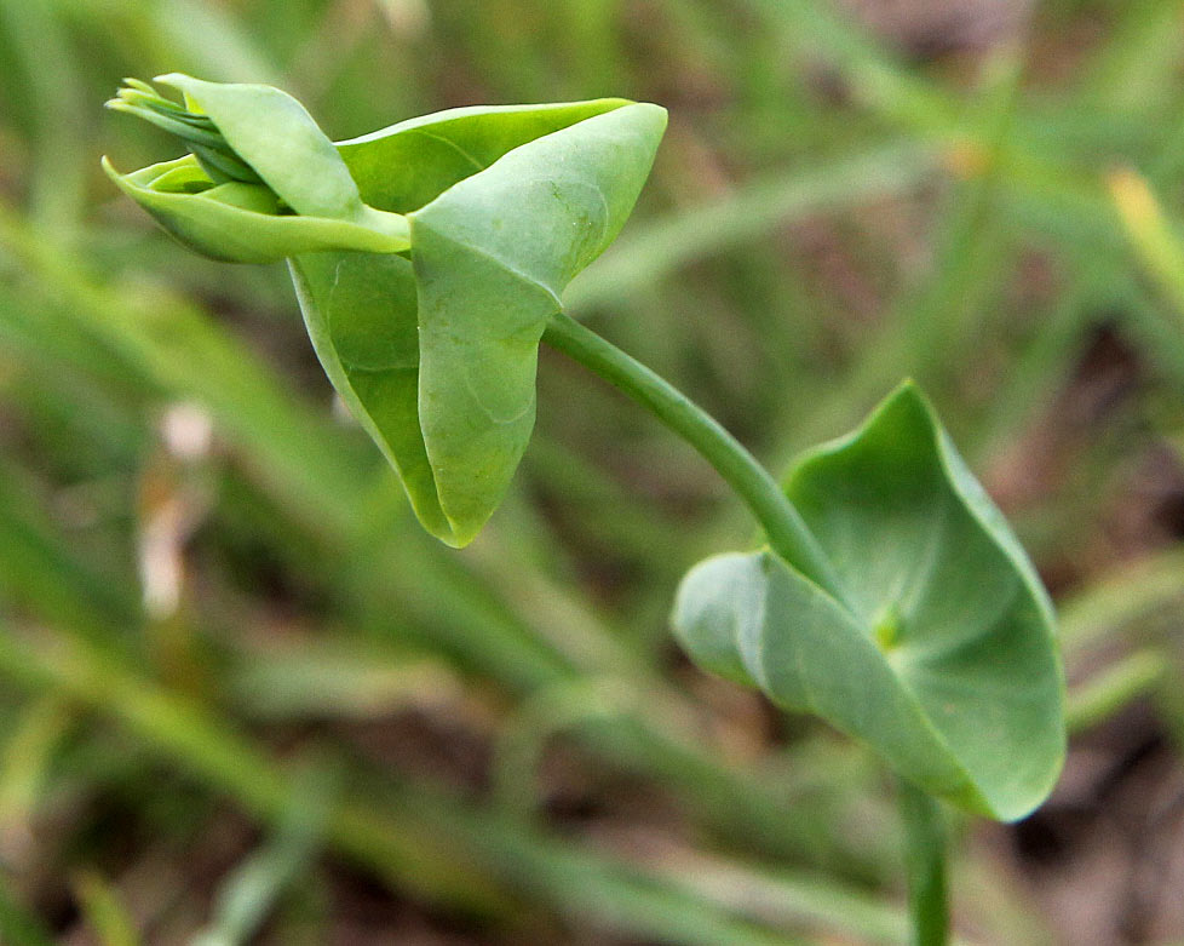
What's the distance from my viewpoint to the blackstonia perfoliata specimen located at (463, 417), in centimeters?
Estimated at 10.2 centimeters.
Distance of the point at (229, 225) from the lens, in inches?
Depth: 3.7 inches.
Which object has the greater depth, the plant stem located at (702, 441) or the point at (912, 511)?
Probably the point at (912, 511).
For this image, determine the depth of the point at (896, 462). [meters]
About 0.138 meters from the camera.
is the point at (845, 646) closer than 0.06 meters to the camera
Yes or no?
no
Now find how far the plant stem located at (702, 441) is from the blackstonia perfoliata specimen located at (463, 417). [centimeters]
approx 1.6 centimeters
